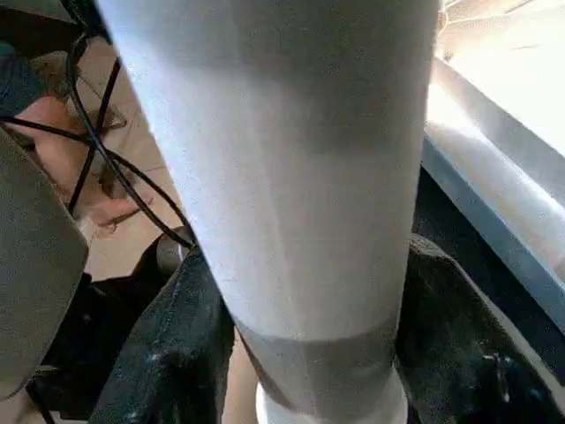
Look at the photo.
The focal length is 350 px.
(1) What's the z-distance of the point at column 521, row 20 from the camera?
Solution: About 253mm
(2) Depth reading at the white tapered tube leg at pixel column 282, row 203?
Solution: About 48mm
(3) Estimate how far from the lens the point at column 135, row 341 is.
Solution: About 61mm
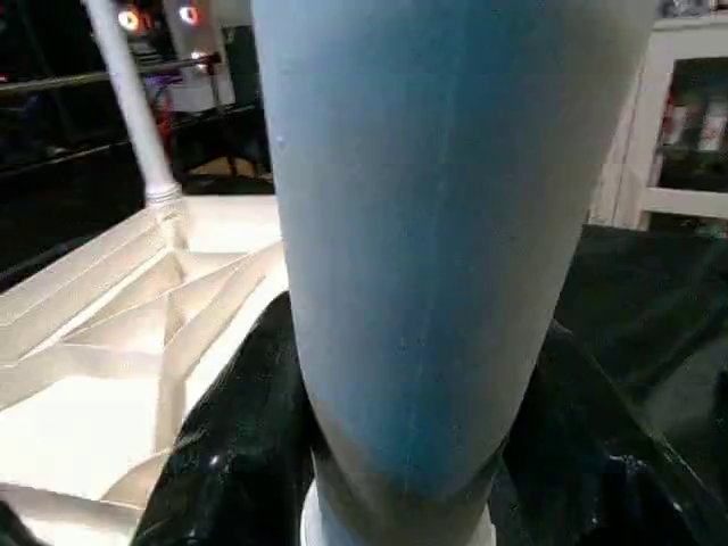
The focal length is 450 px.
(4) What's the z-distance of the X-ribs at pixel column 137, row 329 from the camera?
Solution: About 354mm
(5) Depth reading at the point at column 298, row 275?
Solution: About 63mm
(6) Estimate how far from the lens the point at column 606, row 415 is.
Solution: About 67mm
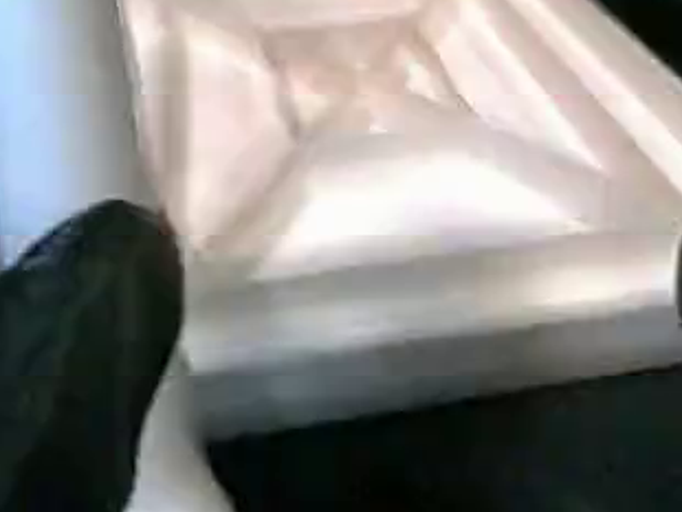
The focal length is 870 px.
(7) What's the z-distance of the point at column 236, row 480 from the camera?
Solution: About 299mm
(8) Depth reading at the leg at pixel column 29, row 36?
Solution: About 181mm
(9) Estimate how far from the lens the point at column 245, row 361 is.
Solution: About 313mm
